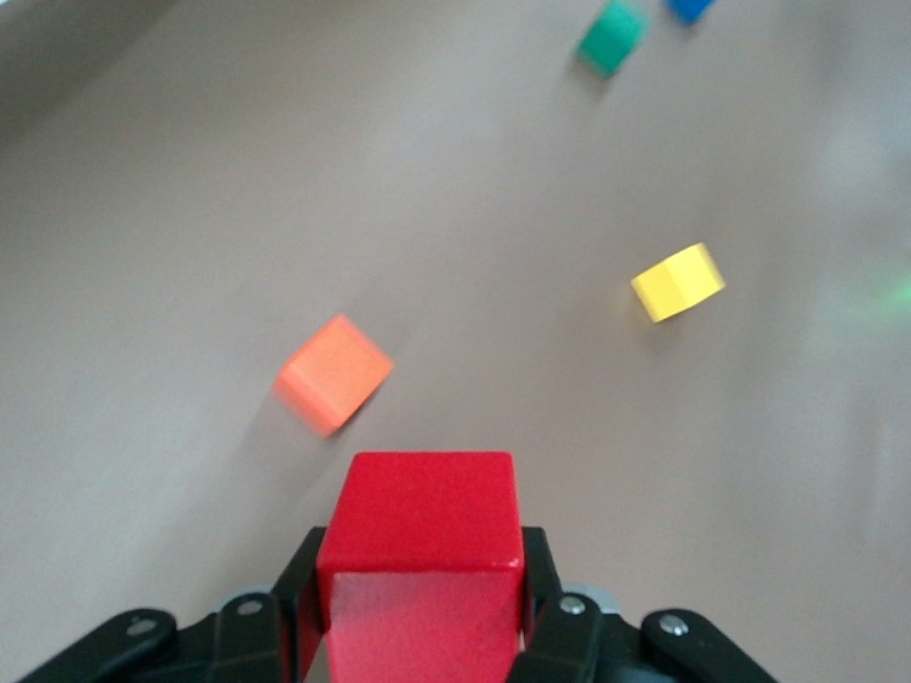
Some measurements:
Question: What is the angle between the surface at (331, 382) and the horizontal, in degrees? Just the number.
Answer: 1

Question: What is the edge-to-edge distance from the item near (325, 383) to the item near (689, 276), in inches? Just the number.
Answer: 11.2

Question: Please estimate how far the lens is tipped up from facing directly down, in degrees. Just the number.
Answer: 31

